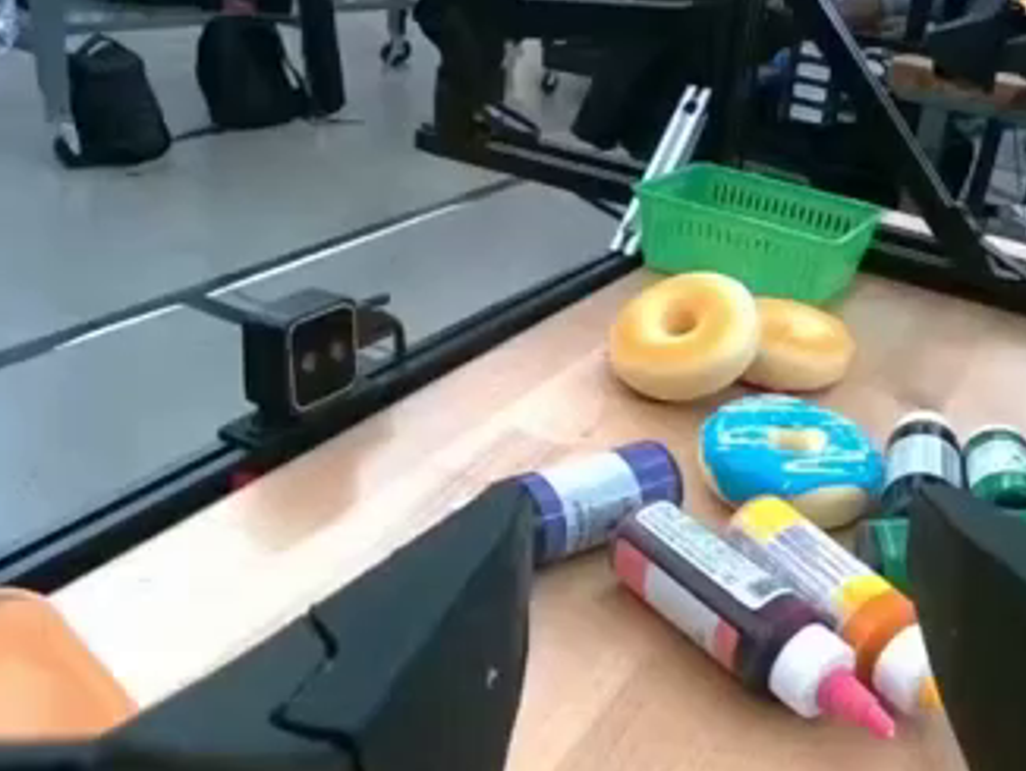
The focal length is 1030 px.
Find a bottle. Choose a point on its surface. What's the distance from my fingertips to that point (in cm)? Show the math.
Where the fingertips would meet: pixel (736, 527), depth ≈ 10.9 cm
Bottle: pixel (715, 596), depth ≈ 35.0 cm
Ahead = object depth - fingertip depth = 35.0 - 10.9 = 24.1 cm
Right of the fingertips ≈ 1.6 cm
Down from the fingertips ≈ 6.5 cm
Total distance = √(ahead² + right² + down²) = √(24.1² + 1.6² + 6.5²) = 25.0 cm
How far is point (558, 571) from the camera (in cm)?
39.2
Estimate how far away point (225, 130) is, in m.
3.634
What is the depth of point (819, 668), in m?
0.326
